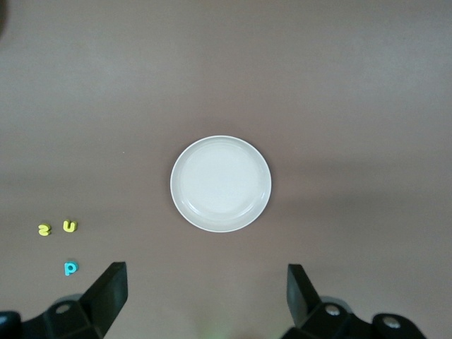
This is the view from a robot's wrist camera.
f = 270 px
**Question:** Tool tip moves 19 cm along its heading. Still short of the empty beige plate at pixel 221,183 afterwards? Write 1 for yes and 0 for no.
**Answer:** 1

